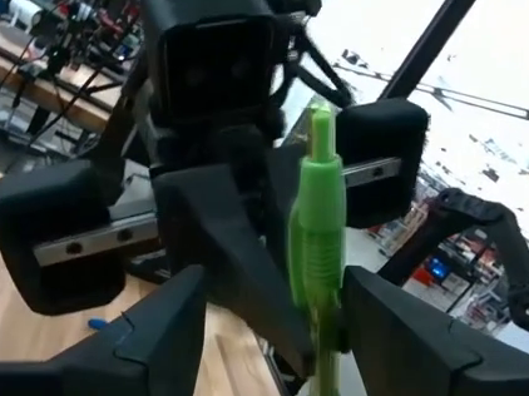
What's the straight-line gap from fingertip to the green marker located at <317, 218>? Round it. Distance is 0.02 m.
